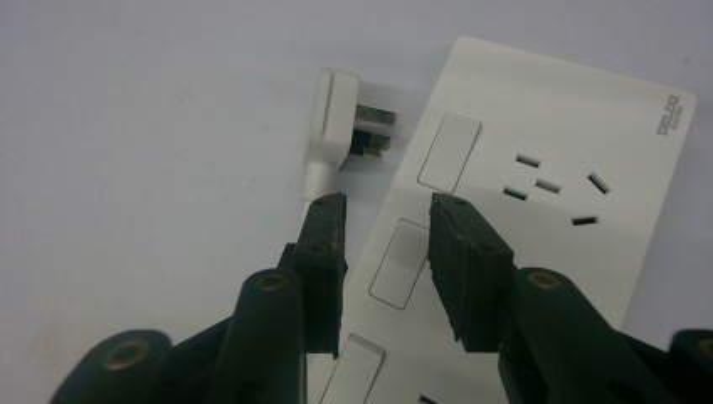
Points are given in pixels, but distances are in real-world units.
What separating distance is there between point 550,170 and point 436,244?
5.7 cm

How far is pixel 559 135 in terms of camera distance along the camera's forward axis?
12.5 centimetres

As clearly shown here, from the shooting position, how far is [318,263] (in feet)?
0.24

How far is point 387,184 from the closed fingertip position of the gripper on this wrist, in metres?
0.05

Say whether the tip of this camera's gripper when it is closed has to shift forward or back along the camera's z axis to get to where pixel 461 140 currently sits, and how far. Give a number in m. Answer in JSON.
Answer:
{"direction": "forward", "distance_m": 0.019}

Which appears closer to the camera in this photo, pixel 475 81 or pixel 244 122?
pixel 475 81

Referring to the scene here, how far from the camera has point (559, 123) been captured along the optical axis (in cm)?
12.6

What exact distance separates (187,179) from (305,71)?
80 mm

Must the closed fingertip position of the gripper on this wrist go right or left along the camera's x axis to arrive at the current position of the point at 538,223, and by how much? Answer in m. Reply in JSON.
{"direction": "right", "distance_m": 0.052}

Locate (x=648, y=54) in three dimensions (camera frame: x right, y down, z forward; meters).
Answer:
(0.120, -0.060, 0.148)

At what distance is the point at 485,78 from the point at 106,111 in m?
0.20

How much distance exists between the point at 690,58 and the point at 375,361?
0.17 m

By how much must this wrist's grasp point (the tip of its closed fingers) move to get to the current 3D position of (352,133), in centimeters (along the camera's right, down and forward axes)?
(-1.0, -3.4, 2.4)

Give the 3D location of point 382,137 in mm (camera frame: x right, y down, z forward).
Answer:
(11, -26, 147)

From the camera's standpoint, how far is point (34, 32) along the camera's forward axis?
0.23m

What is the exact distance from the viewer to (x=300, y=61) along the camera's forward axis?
0.18 metres

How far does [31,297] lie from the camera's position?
0.614ft

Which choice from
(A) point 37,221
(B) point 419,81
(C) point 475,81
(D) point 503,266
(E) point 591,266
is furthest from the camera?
(A) point 37,221

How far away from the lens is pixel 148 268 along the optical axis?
0.18 meters

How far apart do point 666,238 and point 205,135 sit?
0.666ft

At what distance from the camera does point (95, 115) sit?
0.671 ft

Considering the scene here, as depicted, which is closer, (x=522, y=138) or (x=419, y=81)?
(x=522, y=138)

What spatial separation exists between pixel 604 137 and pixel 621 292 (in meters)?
0.05

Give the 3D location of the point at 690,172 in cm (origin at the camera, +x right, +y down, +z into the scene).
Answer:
(12.6, -1.1, 13.6)

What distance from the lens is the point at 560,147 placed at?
0.407 ft

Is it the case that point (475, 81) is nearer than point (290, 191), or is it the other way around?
point (475, 81)

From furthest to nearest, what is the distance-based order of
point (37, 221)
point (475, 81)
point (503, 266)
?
point (37, 221)
point (475, 81)
point (503, 266)
